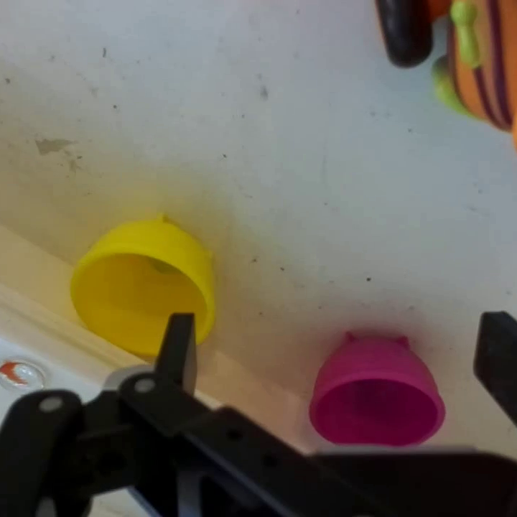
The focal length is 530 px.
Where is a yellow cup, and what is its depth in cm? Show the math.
Pixel: (142, 278)
Endpoints: (73, 303), (212, 275)
Size in pixels = √((212 - 73)² + (303 - 275)²) = 142 px
Actual size ≈ 5.9 cm
Distance from the camera = focal length × actual size / size in pixels = 530 × 5.9 / 142 = 22.0 cm
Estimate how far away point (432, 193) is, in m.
0.202
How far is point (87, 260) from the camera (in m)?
0.198
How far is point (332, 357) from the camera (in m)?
0.237
